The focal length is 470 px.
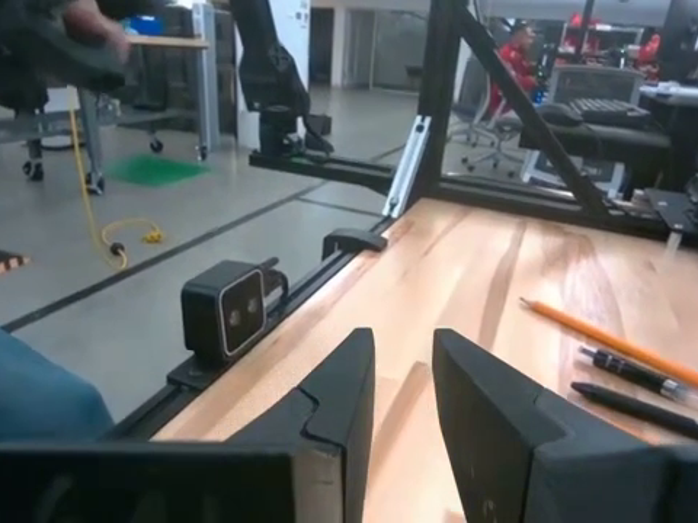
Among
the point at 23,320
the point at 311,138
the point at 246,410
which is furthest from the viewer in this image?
the point at 23,320

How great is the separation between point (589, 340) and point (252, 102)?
552 mm

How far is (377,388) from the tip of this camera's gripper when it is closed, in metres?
0.179

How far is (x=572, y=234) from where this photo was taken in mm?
564

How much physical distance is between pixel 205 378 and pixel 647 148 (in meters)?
1.032

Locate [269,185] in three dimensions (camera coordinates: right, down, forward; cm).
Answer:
(-60.8, -58.9, 365.2)

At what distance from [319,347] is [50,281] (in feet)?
7.099

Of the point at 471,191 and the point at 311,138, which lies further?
the point at 311,138

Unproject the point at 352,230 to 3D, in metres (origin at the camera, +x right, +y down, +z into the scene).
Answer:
(0.004, -0.033, 0.494)

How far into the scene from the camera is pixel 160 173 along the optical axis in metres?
3.724

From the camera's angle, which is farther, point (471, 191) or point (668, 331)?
point (471, 191)

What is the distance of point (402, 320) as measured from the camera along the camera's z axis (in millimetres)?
353

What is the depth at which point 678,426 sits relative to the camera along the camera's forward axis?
0.847 feet

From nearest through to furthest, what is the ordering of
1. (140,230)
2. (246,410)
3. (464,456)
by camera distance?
1. (464,456)
2. (246,410)
3. (140,230)

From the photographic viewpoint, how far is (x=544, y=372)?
30.4 cm

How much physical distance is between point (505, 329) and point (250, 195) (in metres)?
3.185

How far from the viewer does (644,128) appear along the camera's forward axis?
1.011m

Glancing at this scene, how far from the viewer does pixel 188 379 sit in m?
0.270

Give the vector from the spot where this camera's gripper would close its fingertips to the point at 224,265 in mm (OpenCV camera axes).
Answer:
(-89, -17, 183)

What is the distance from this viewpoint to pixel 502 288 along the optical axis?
1.363ft

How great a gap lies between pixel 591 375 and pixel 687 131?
0.898 m

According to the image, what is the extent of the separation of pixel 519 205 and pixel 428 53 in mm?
228

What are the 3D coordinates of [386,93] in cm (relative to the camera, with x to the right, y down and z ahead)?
(43.8, -197.6, 554.5)

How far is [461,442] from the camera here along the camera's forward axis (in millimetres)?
85

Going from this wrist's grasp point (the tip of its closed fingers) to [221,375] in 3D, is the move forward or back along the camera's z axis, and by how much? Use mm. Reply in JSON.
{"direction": "forward", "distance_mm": 171}

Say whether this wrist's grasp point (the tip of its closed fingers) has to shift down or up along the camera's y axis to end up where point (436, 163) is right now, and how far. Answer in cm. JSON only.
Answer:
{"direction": "up", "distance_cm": 15.3}

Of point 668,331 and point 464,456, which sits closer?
point 464,456
